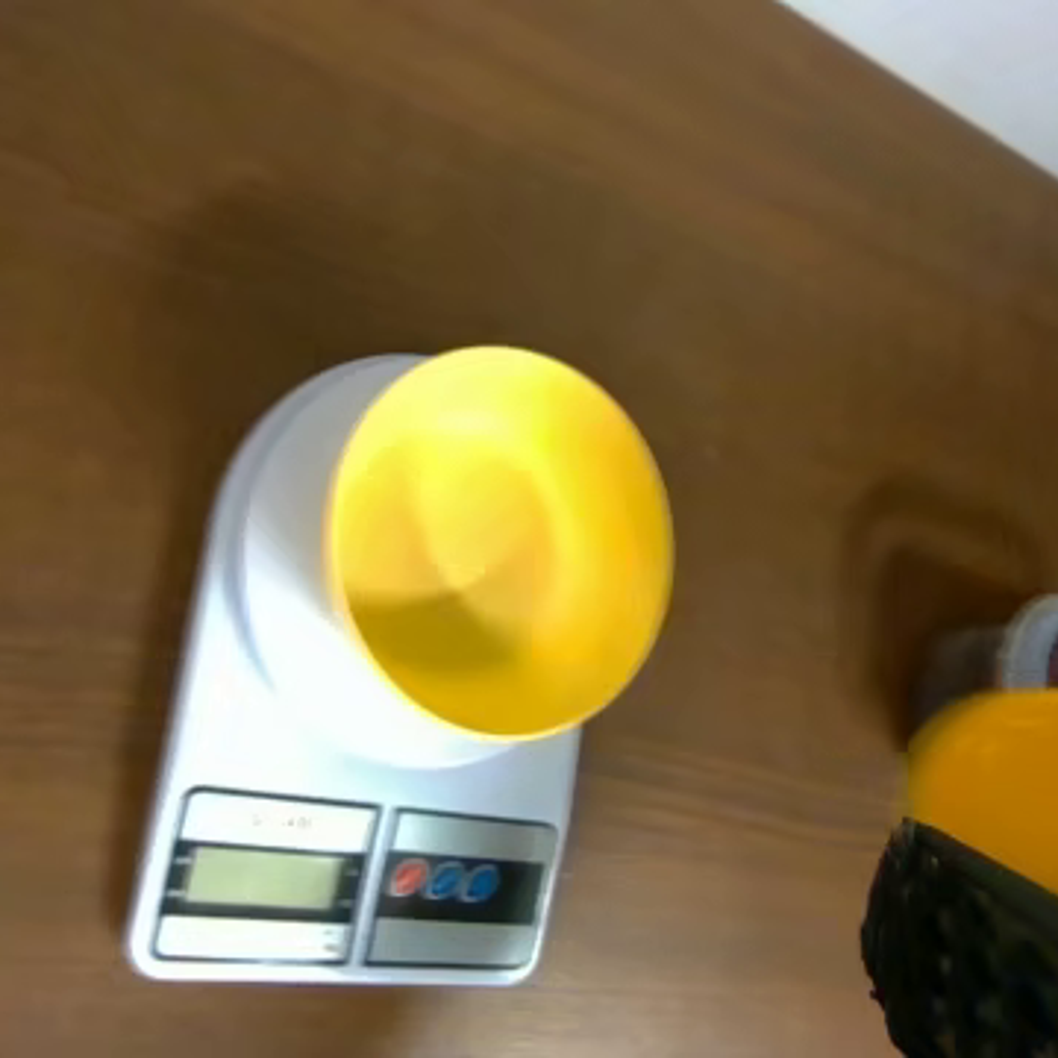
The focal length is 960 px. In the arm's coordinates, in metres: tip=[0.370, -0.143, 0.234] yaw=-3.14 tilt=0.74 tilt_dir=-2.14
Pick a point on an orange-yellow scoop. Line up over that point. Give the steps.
Orange-yellow scoop: pixel (501, 527)
Spot straight below the gripper: (100, 729)
Gap right in the picture ≈ 0.126 m
Gap up in the picture ≈ 0.071 m
Picture right, in the arm's axes = (cos(yaw), sin(yaw)) = (cos(-3.14), sin(-3.14)) = (-1.000, -0.002)
Picture up, in the arm's axes = (-sin(yaw), cos(yaw)) = (0.002, -1.000)
Move = gap right * picture right + gap up * picture up = 0.126 * (-1.000, -0.002) + 0.071 * (0.002, -1.000) = (-0.126, -0.071) m
New position = tip + move = (0.370, -0.143) + (-0.126, -0.071) = (0.244, -0.214) m
Distance to move = sqrt((-0.126)^2 + (-0.071)^2) = 0.145 m
Lined up before moving (within 0.02 m)? 0.145 >= 0.02, so no
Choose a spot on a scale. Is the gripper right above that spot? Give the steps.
Scale: pixel (351, 862)
Spot straight below the gripper: (100, 729)
Gap right in the picture ≈ 0.083 m
Gap up in the picture ≈ -0.045 m
Picture right, in the arm's axes = (cos(yaw), sin(yaw)) = (cos(-3.14), sin(-3.14)) = (-1.000, -0.002)
Picture up, in the arm's axes = (-sin(yaw), cos(yaw)) = (0.002, -1.000)
Move = gap right * picture right + gap up * picture up = 0.083 * (-1.000, -0.002) + (-0.045) * (0.002, -1.000) = (-0.083, 0.045) m
New position = tip + move = (0.370, -0.143) + (-0.083, 0.045) = (0.287, -0.098) m
Distance to move = sqrt((-0.083)^2 + 0.045^2) = 0.094 m
Lined up (within 0.02 m)? 0.094 >= 0.02, so no
